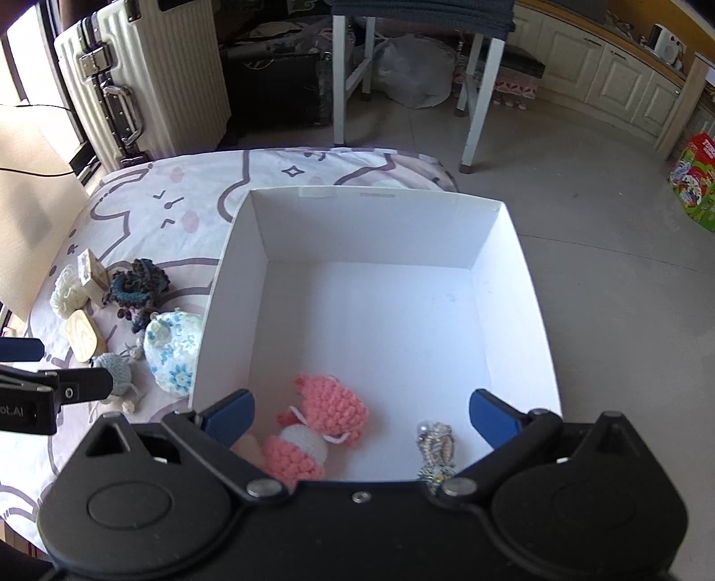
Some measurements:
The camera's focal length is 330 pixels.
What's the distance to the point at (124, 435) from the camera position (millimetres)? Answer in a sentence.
I'd estimate 63 millimetres.
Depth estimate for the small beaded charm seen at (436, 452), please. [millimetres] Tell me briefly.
Roughly 261 millimetres.
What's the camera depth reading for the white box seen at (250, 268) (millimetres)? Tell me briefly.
Around 330 millimetres.
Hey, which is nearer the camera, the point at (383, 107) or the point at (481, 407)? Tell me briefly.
The point at (481, 407), I think.
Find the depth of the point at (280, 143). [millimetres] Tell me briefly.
828 millimetres or so.
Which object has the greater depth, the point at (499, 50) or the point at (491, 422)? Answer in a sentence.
That's the point at (499, 50).
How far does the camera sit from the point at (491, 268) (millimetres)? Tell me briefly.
345 millimetres or so.
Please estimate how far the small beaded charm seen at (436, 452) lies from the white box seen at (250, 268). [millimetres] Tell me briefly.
About 253 millimetres apart.
